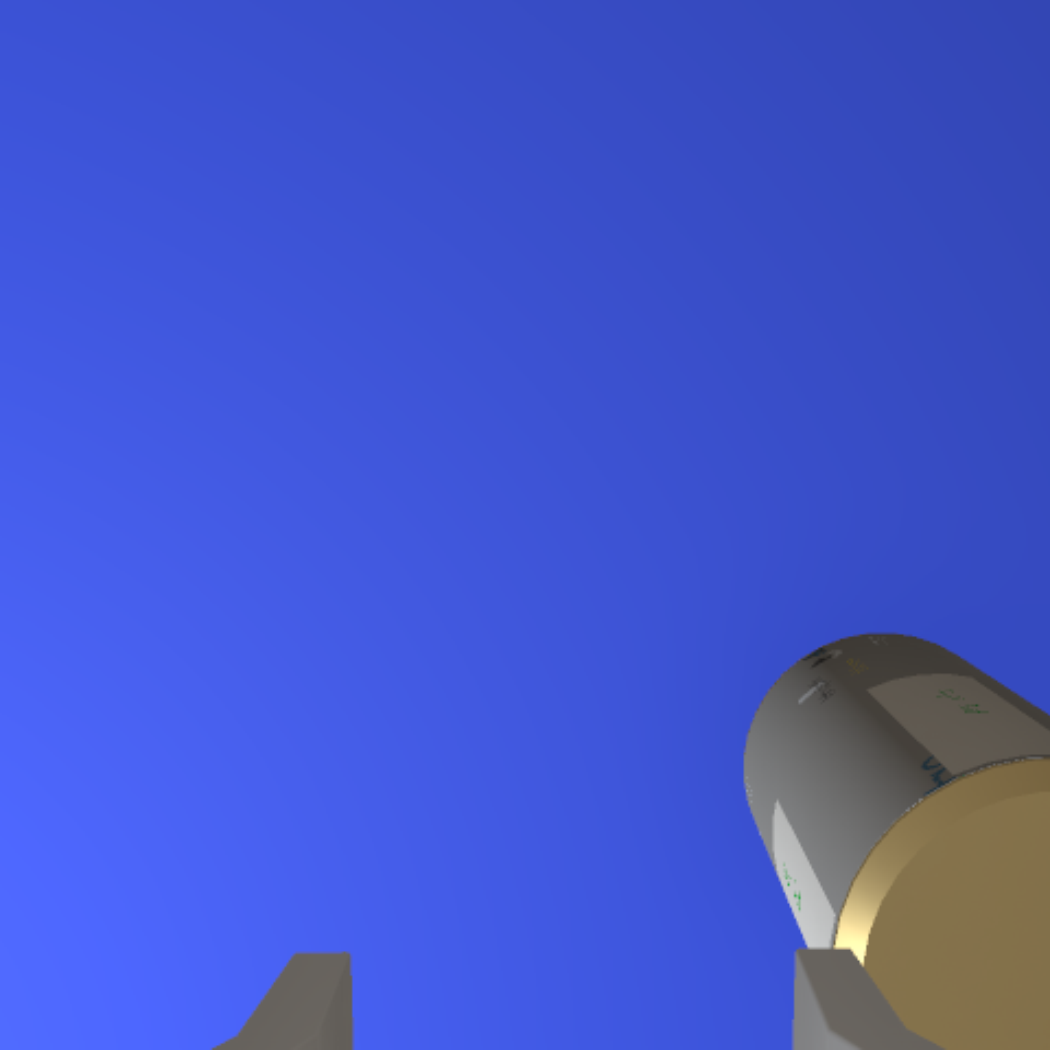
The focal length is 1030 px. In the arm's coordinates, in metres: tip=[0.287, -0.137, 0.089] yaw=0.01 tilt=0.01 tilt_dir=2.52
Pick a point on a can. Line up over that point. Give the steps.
Can: at (992, 858)
Spot straight below the gripper: (578, 733)
Gap right in the image: about 0.070 m
Gap up in the image: about 0.014 m (as if seen from straight overhead; perspective puts the point's pixel below the landing spot)
Image right, in the arm's axes = (cos(yaw), sin(yaw)) = (cos(0.01), sin(0.01)) = (1.000, 0.010)
Image up, in the arm's axes = (-sin(yaw), cos(yaw)) = (-0.010, 1.000)
Move = gap right * image right + gap up * image up = 0.070 * (1.000, 0.010) + 0.014 * (-0.010, 1.000) = (0.070, 0.015) m
New position = tip + move = (0.287, -0.137) + (0.070, 0.015) = (0.357, -0.122) m
Length of the move = sqrt(0.070^2 + 0.015^2) = 0.072 m
Lined up before moving (within 0.02 m)? 0.072 >= 0.02, so no
